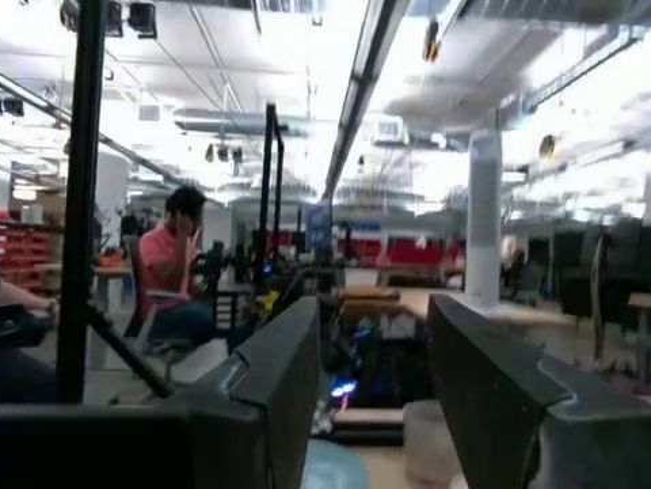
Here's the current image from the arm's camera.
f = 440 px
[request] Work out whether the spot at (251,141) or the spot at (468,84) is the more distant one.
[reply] The spot at (251,141)
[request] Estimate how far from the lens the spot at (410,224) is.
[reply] 5.60 meters
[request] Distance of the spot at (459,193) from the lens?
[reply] 5.79 meters
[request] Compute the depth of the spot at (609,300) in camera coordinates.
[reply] 3.73 meters
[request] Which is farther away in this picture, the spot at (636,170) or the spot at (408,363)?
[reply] The spot at (636,170)
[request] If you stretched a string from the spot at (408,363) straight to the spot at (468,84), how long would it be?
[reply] 3.32 meters
